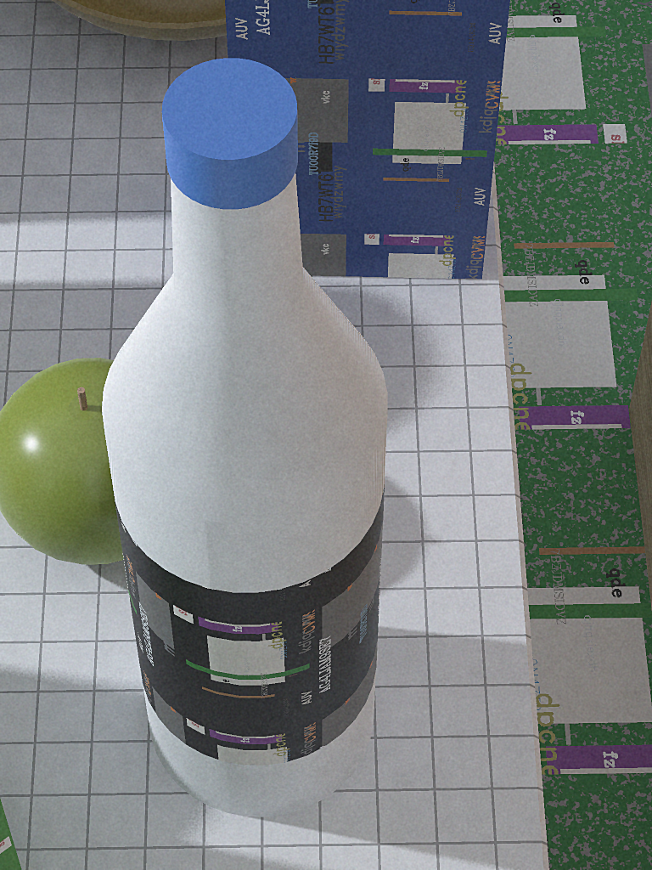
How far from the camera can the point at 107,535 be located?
722 millimetres

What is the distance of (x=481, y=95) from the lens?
0.745 metres

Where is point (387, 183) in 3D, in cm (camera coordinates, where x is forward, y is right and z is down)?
(78.5, 2.2, -9.1)

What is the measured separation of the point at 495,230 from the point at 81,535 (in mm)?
224

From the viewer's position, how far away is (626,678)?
1.661 metres

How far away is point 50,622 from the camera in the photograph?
750 millimetres

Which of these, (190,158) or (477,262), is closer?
(190,158)

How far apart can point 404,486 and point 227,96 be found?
12.49 inches

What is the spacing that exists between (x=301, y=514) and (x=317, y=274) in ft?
0.939

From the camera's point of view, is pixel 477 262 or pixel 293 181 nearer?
pixel 293 181

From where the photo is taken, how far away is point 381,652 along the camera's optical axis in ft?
2.440

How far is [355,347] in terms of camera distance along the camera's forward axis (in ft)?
1.839

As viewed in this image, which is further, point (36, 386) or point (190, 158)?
point (36, 386)

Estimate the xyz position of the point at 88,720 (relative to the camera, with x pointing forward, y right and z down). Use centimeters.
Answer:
(72.9, -8.0, 9.6)

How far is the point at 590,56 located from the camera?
2.016 metres

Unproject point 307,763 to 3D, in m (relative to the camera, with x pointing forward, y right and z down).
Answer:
(0.684, -0.006, 0.104)

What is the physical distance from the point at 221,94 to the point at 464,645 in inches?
12.21

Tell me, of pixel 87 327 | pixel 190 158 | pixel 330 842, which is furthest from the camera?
pixel 87 327

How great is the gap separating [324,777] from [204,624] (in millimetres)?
117

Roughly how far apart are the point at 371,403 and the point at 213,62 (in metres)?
0.114

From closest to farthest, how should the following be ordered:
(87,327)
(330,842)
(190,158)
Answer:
1. (190,158)
2. (330,842)
3. (87,327)

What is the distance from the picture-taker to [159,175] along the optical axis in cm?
86.0

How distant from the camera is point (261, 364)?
52.9 cm
